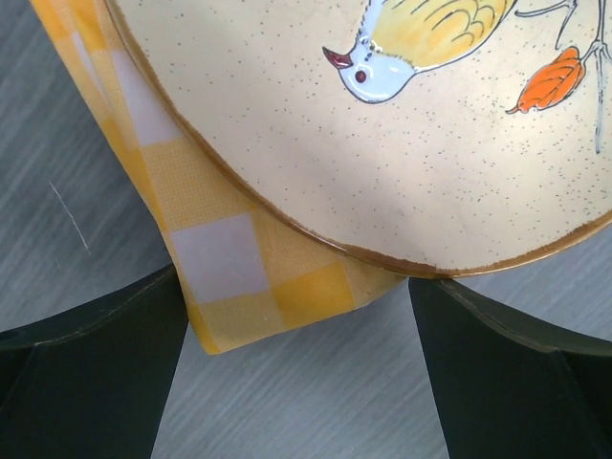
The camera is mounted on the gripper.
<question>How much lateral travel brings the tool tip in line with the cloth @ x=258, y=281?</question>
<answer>left: 1.3 cm</answer>
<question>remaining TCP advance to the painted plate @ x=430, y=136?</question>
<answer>0.8 cm</answer>
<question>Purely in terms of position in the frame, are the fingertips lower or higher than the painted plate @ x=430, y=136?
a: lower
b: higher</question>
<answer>a</answer>
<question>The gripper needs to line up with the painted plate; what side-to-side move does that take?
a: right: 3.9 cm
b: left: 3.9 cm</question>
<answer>a</answer>
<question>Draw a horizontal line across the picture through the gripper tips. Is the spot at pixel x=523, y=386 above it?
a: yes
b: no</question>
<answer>b</answer>
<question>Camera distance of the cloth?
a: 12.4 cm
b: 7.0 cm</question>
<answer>a</answer>
